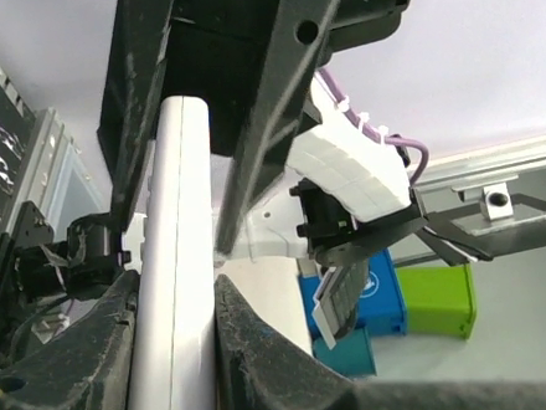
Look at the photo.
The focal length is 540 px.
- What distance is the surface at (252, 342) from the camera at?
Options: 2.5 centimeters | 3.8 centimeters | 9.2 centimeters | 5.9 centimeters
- 9.2 centimeters
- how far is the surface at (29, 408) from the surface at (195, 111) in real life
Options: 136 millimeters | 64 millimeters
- 136 millimeters
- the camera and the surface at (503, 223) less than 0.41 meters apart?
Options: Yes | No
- No
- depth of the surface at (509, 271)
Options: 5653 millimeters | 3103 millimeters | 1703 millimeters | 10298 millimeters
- 3103 millimeters
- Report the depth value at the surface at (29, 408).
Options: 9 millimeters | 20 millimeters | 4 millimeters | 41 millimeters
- 41 millimeters
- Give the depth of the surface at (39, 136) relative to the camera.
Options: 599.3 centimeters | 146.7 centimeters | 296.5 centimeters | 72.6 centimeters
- 72.6 centimeters
